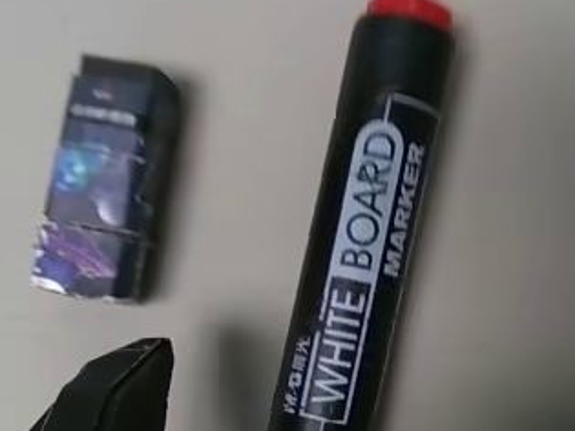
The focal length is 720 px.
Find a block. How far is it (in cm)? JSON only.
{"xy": [108, 179], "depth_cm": 12.5}
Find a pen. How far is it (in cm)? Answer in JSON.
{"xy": [355, 276], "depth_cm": 12.0}
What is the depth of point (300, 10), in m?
0.135
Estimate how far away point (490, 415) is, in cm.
13.2
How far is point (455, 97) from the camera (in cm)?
13.3
